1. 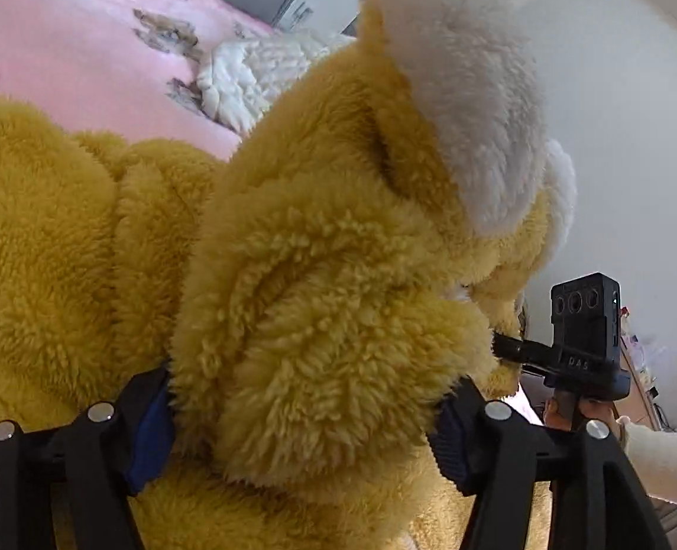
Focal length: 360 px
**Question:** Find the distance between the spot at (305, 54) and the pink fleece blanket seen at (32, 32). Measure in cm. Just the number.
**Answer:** 40.0

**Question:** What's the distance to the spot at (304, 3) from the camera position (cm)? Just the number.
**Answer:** 149.5

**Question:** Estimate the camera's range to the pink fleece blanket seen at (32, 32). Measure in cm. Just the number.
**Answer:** 21.9

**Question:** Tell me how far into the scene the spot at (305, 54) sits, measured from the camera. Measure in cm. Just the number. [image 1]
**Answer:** 49.3

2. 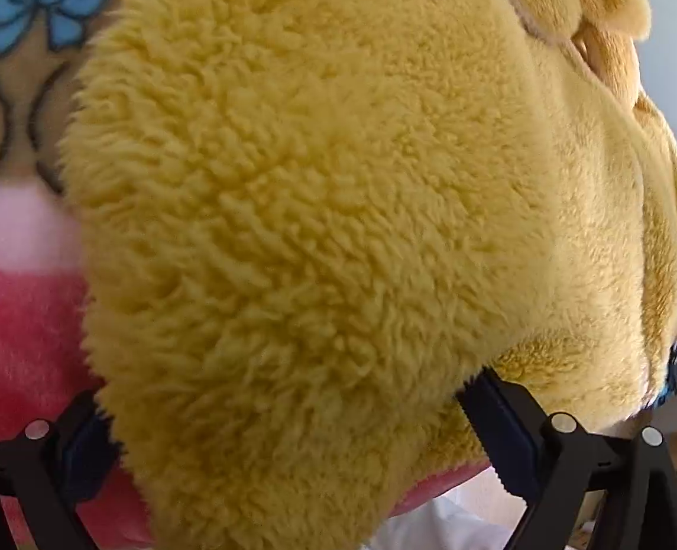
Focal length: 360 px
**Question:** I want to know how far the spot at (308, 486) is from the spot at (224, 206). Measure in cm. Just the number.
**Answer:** 5.9

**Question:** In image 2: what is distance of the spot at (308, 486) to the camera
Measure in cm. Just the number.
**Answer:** 6.8

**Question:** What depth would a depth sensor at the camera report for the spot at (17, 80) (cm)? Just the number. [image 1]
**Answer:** 18.3

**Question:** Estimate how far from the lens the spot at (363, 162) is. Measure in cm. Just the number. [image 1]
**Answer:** 9.1

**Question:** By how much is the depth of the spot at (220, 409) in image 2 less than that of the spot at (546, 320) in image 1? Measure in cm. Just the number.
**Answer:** 167.5

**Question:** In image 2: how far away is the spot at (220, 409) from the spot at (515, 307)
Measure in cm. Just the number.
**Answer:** 7.6

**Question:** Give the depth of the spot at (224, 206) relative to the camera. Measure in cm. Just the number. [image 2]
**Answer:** 5.9

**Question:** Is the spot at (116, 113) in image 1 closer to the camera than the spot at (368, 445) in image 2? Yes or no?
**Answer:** No

